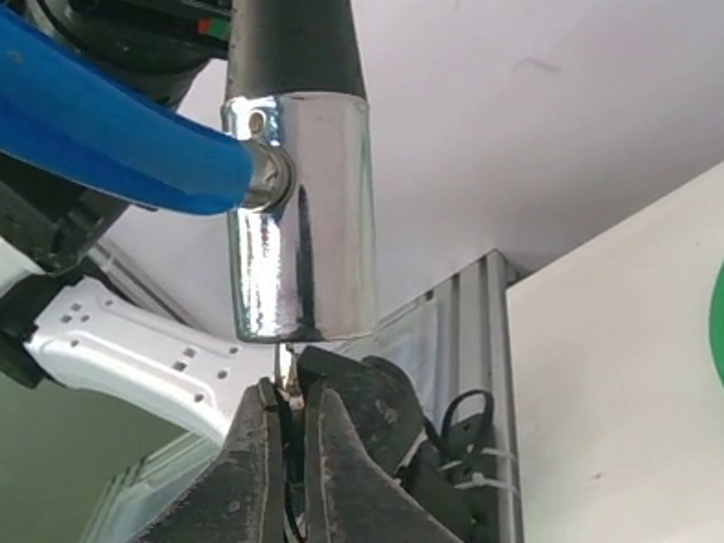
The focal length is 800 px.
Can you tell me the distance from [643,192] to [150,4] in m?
0.577

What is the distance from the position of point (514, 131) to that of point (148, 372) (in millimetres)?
367

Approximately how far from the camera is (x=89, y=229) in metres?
0.310

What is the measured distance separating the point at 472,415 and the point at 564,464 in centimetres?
9.4

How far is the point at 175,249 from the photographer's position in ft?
2.496

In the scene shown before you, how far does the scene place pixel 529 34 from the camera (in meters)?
0.620

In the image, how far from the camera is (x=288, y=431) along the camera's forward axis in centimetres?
12.0

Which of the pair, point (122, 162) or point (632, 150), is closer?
point (122, 162)

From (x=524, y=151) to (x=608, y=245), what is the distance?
114mm

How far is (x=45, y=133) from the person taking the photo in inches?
2.98

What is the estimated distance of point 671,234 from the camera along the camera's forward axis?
565 millimetres

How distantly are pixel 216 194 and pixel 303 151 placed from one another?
25mm

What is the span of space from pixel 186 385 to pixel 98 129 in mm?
379

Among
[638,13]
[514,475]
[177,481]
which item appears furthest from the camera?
[177,481]

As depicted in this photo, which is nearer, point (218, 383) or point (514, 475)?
point (218, 383)

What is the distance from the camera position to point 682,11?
0.600 m

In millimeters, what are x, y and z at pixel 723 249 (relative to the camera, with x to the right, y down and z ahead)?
(226, -13, 516)

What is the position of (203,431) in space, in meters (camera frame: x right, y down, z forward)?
(-0.091, 0.091, 0.444)

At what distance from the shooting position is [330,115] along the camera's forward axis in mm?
124

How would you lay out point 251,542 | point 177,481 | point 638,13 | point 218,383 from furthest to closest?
1. point 177,481
2. point 638,13
3. point 218,383
4. point 251,542

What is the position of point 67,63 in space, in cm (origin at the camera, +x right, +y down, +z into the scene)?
(-2.8, -2.0, 7.5)

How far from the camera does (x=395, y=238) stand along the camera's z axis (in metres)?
0.732

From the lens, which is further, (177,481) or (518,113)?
(177,481)
